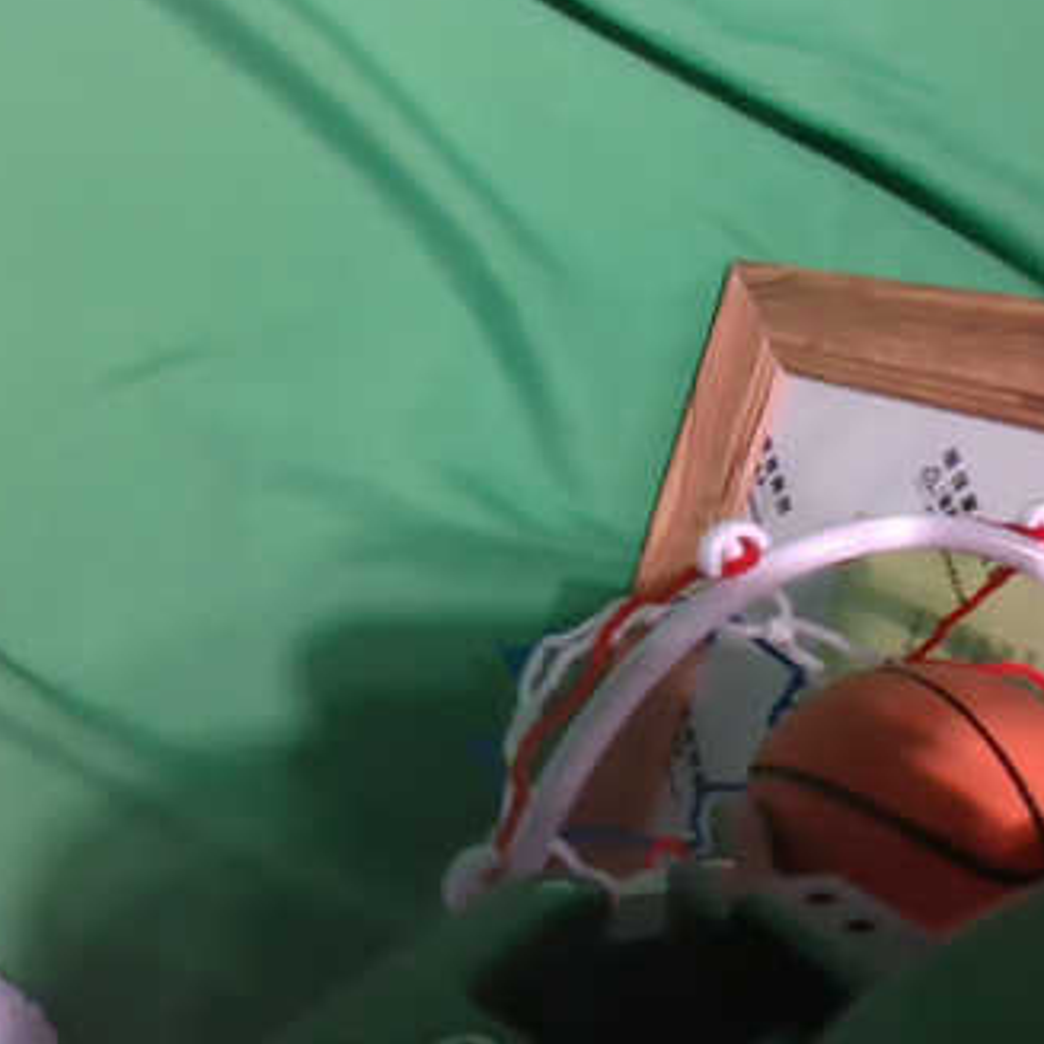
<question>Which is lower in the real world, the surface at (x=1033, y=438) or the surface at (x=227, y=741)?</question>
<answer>the surface at (x=227, y=741)</answer>
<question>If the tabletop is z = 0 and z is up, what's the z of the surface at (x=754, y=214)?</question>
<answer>0.0 cm</answer>
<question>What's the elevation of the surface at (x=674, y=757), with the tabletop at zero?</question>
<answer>2.0 cm</answer>
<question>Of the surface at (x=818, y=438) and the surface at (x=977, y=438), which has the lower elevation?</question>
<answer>the surface at (x=818, y=438)</answer>
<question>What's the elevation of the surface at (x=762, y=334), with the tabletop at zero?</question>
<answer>1.7 cm</answer>
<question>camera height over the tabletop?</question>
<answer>41.9 cm</answer>
